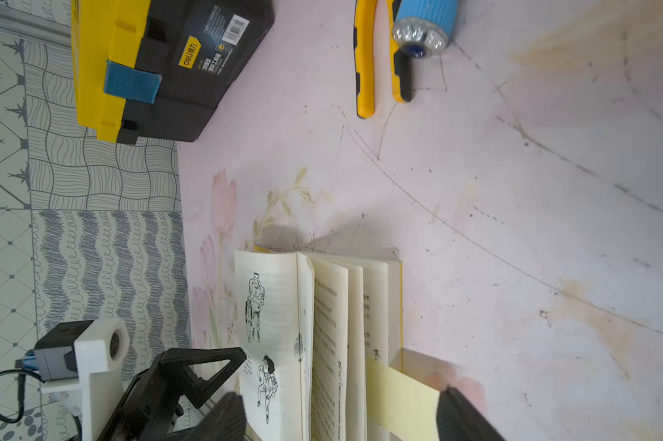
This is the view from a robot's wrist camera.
Relative to my gripper, is the sticky note at pixel <406, 403> on the left or the right?
Answer: right
what depth is the sticky note at pixel <406, 403> at
[cm] Roughly is fine. Spell it out.
Answer: twenty-three centimetres
